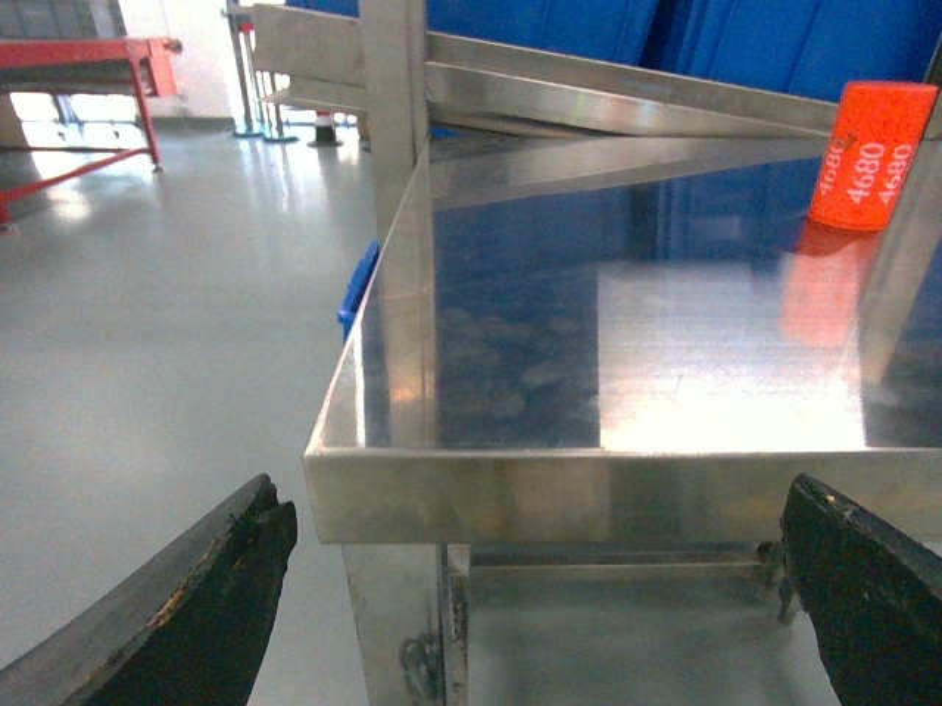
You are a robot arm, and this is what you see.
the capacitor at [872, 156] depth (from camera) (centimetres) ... 36.1
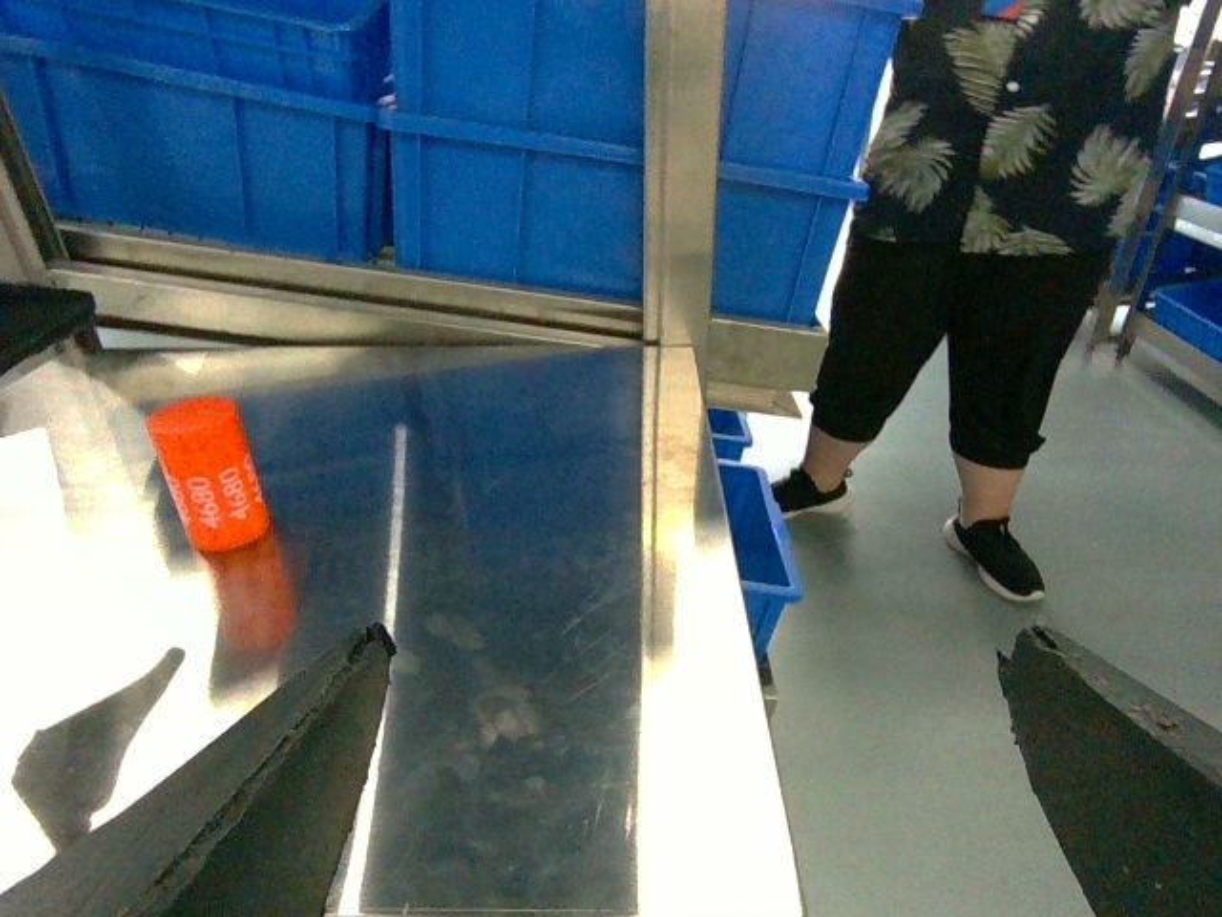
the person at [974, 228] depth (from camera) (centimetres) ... 134.8
